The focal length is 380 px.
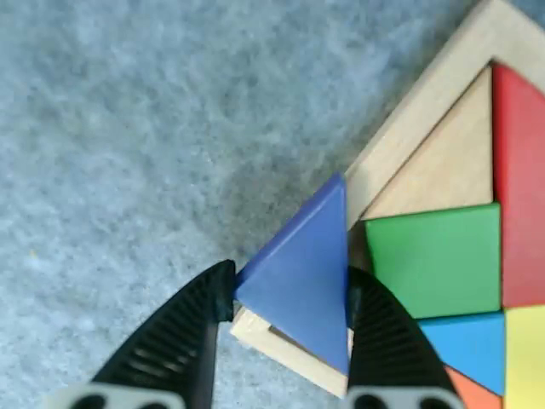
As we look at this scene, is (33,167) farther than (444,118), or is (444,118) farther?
(33,167)

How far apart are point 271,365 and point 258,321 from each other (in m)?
0.03

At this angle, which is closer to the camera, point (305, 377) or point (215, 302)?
point (215, 302)

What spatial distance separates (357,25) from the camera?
9.7cm

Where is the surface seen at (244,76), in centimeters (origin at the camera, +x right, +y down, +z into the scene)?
(-1.0, -3.4, 10.3)

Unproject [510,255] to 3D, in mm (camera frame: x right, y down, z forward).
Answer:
(64, 14, 107)

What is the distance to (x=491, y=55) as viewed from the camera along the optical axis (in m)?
0.09

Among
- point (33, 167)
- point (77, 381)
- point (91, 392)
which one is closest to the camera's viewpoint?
point (91, 392)

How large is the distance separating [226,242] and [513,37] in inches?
3.69

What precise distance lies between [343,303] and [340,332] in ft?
0.04

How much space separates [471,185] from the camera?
10.1 cm

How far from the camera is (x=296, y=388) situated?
0.474 ft

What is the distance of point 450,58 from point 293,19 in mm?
39

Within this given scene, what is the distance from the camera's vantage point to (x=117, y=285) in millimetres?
132

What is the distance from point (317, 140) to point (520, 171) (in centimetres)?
5.3

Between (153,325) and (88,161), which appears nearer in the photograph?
(153,325)

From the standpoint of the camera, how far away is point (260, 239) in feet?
0.40

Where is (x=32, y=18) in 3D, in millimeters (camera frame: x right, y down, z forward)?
(-66, -49, 101)

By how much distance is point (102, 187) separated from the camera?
118 mm

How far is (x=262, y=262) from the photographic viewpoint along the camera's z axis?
0.356ft

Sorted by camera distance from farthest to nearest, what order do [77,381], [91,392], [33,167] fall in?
[77,381], [33,167], [91,392]

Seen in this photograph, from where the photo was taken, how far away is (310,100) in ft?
0.34
